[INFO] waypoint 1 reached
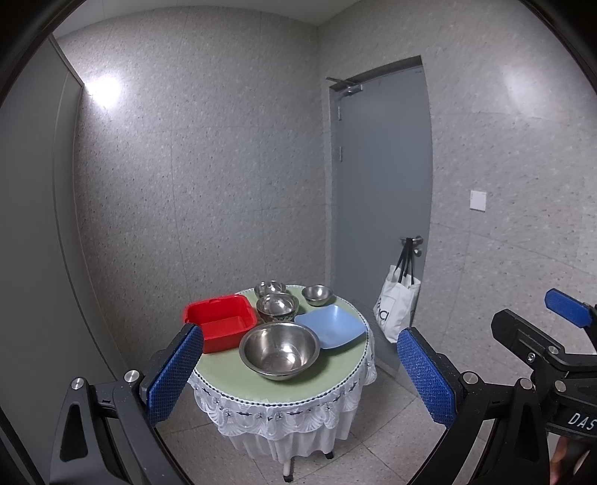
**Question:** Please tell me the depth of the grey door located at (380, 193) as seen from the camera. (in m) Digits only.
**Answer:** 1.35

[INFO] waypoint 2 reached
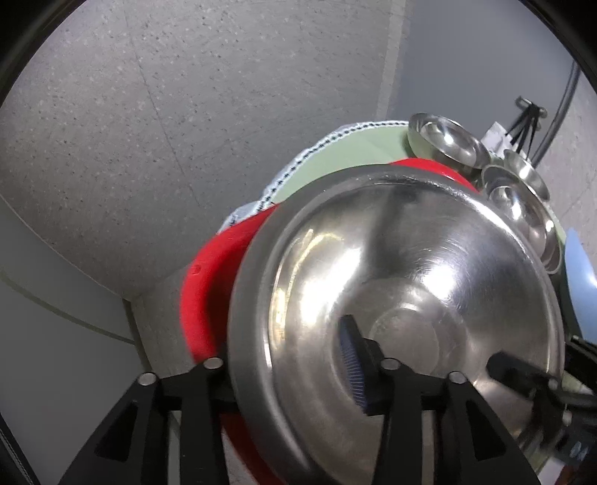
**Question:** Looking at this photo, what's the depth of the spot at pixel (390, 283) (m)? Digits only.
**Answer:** 0.14

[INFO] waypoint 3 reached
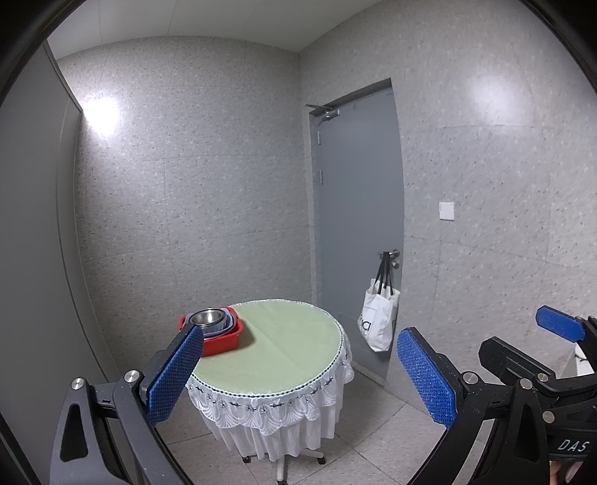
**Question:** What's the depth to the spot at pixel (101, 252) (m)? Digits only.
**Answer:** 0.88

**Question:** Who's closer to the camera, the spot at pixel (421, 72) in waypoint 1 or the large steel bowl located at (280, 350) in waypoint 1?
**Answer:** large steel bowl located at (280, 350) in waypoint 1

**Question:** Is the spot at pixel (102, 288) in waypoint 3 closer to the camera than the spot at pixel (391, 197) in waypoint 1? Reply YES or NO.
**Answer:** YES

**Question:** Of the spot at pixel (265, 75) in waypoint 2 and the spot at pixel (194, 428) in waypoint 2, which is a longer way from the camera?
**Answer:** spot at pixel (265, 75) in waypoint 2

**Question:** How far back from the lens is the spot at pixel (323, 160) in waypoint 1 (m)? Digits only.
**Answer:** 1.83

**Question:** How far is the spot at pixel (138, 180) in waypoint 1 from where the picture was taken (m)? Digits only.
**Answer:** 1.16

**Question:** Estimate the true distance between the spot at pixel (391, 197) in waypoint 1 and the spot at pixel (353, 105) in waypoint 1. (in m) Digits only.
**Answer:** 0.69

